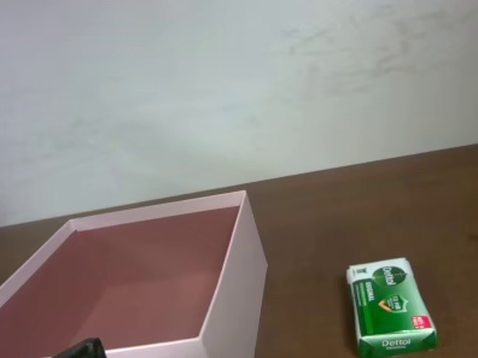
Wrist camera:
The physical width of the green Dettol soap bar at (394,323) comes out to 5 cm.
From the lens, the green Dettol soap bar at (394,323) is about 29 cm away.
